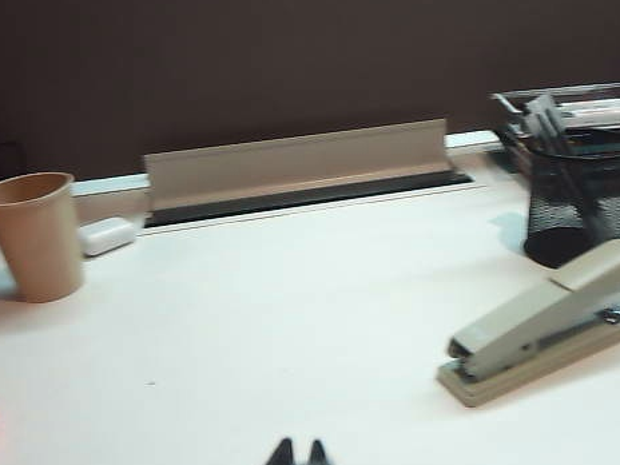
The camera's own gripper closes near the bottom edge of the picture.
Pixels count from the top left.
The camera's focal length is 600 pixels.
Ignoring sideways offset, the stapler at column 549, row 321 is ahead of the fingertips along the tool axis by 24 centimeters.
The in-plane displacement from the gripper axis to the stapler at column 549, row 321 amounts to 13 centimeters to the right and 16 centimeters down.
